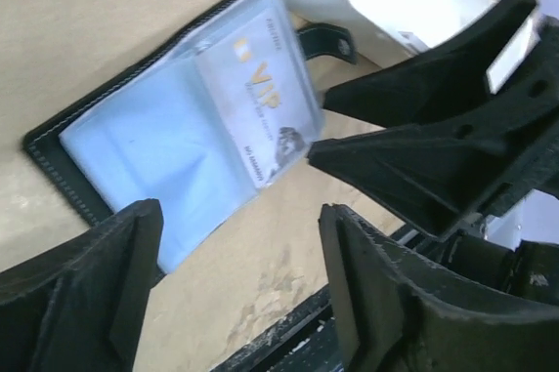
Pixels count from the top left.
[INFO] gripper lateral delta to the card holder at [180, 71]: left 3 centimeters
[INFO] the card holder forward separation from fingertips along the tool axis: 7 centimeters
